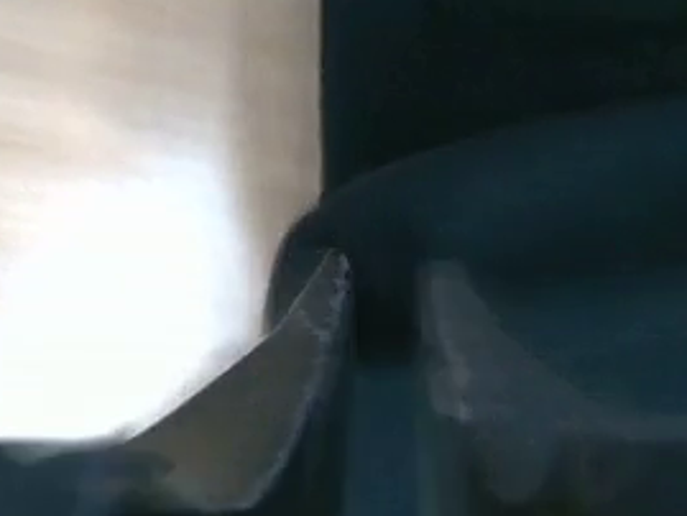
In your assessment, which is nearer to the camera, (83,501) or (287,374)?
(83,501)

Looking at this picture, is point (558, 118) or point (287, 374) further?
point (558, 118)

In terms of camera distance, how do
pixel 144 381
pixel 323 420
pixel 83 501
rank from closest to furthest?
pixel 83 501 < pixel 323 420 < pixel 144 381

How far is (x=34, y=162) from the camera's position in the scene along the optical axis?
23.5 centimetres

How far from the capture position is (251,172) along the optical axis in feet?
0.805

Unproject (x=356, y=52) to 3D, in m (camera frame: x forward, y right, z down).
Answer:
(0.235, 0.003, -0.049)

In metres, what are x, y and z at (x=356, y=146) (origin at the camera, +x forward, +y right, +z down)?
(0.243, 0.003, -0.027)

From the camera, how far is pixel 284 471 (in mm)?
74

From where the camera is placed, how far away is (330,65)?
0.237 metres

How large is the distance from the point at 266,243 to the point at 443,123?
53 mm

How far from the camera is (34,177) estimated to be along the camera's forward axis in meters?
0.236

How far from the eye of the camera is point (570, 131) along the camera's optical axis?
238 millimetres

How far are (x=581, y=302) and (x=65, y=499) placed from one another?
216 mm

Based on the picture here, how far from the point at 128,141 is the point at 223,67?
0.028 m

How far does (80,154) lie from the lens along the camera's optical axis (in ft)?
0.774

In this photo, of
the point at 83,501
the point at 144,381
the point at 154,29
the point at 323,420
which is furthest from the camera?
the point at 144,381

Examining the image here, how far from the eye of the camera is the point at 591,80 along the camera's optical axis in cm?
24.7

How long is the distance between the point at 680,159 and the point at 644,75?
2.4 centimetres

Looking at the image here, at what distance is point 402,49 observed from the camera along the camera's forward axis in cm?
23.7

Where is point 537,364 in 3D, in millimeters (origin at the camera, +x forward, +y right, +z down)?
(102, 20, 11)

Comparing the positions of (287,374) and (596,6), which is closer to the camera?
(287,374)

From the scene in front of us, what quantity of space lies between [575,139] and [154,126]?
3.94 inches

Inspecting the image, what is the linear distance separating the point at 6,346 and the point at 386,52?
11.5 centimetres
